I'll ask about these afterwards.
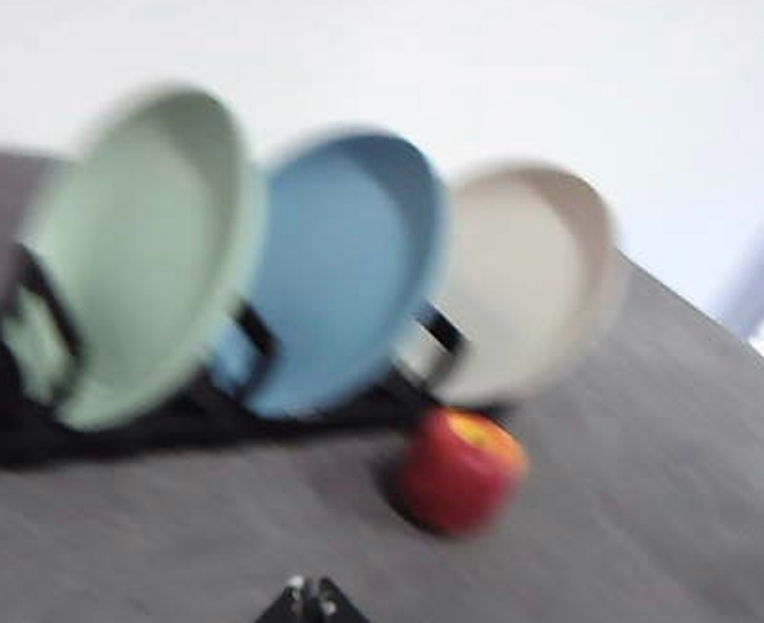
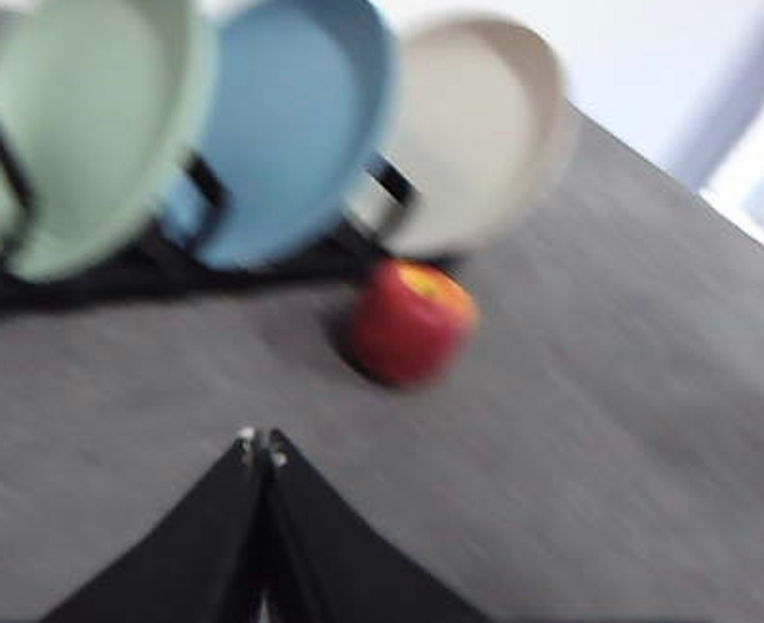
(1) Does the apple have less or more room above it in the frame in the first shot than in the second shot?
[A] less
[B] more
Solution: [B] more
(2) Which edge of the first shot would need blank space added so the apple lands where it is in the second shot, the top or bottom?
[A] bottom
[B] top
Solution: [A] bottom
